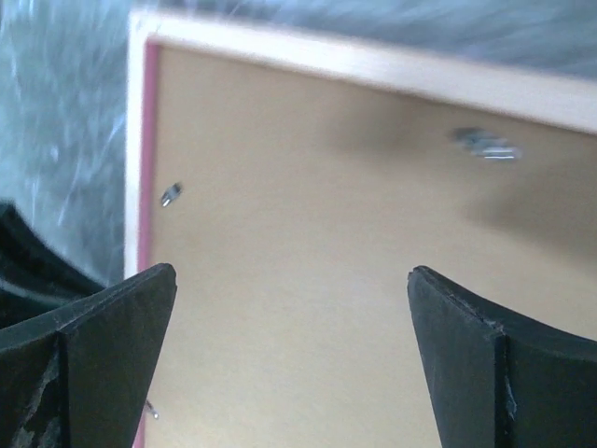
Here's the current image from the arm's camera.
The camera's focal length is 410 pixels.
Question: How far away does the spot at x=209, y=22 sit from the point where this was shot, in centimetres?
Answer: 22.0 cm

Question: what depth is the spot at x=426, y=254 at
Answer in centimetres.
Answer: 19.9 cm

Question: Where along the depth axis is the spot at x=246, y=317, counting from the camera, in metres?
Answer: 0.276 m

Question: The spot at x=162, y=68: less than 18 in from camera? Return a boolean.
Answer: True

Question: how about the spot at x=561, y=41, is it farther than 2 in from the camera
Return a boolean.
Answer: True

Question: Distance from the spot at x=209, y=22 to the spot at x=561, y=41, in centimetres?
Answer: 16.9 cm

